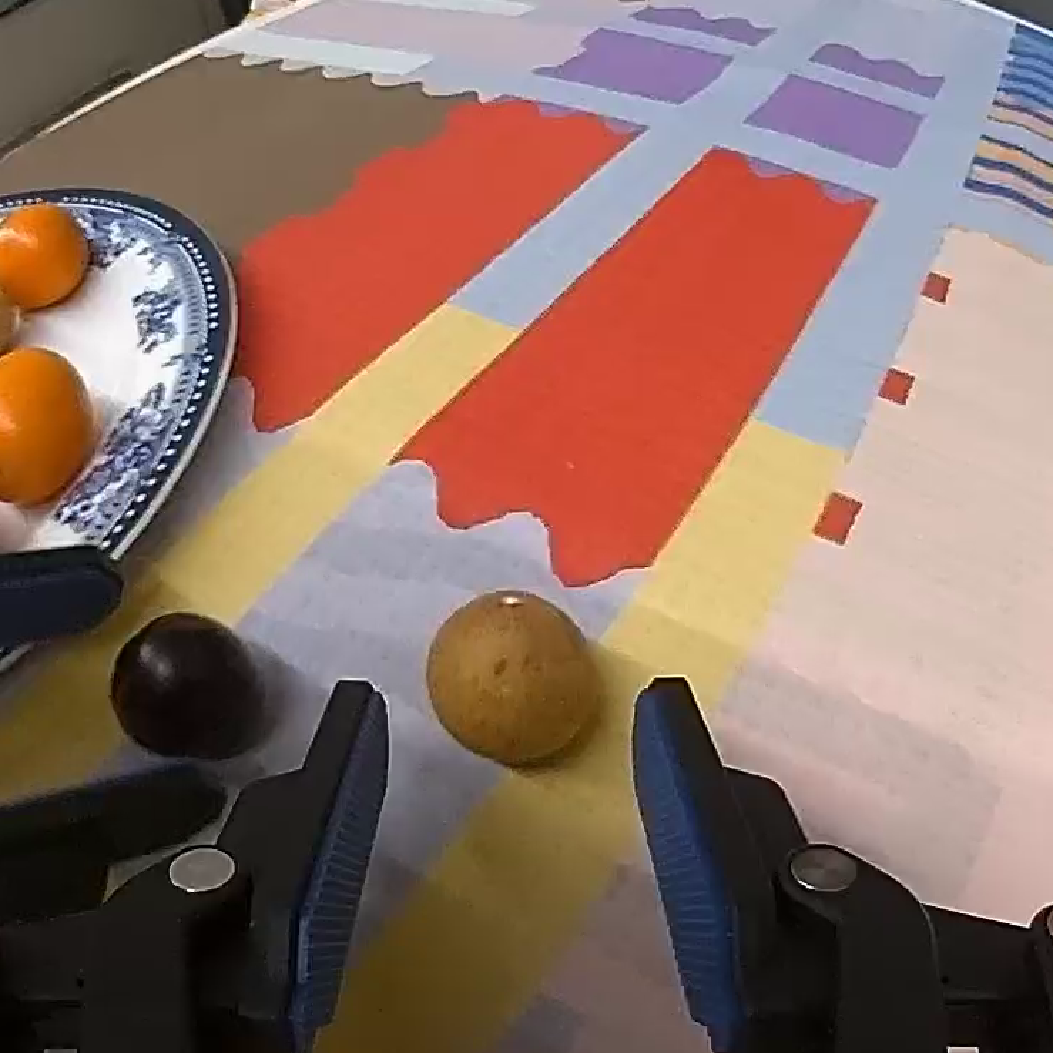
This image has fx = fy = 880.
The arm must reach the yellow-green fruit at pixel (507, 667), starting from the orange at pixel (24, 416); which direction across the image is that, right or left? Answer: right
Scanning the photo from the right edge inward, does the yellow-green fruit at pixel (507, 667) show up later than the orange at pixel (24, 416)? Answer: no
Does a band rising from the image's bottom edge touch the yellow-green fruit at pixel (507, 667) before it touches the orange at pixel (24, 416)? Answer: yes
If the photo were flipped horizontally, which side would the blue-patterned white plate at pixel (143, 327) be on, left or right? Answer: right
